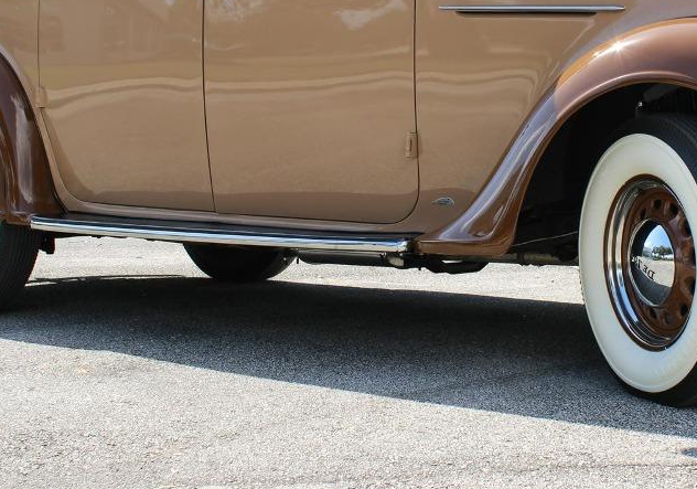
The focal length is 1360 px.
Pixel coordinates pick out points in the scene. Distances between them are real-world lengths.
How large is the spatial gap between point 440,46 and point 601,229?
898 millimetres

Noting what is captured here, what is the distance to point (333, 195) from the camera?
5096 millimetres

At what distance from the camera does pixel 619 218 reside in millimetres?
4293

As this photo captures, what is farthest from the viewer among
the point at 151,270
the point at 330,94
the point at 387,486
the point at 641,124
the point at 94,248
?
the point at 94,248

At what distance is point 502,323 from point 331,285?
1.63m

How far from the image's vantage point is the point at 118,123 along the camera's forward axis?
5728 millimetres

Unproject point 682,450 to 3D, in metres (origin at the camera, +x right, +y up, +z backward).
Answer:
(0.90, -0.56, -3.65)

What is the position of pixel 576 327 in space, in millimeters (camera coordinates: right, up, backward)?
(953, -348, -5688)

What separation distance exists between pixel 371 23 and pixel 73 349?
176 cm

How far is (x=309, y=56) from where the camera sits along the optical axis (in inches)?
199

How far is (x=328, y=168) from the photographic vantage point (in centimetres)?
508

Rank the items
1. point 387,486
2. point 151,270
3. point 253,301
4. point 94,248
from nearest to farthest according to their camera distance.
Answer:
point 387,486 → point 253,301 → point 151,270 → point 94,248

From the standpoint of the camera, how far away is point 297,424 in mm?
4118

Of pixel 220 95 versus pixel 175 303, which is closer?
pixel 220 95

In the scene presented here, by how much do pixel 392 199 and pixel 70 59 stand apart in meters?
1.74

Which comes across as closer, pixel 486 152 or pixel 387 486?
pixel 387 486

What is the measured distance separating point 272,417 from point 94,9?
2329mm

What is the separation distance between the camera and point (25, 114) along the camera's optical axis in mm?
6035

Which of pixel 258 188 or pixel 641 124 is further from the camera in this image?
pixel 258 188

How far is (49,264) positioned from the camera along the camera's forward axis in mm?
8489

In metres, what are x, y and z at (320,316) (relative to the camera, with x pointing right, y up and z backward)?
(-0.12, -0.32, -6.11)

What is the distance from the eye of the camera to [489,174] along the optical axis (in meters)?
4.65

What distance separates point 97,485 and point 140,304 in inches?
122
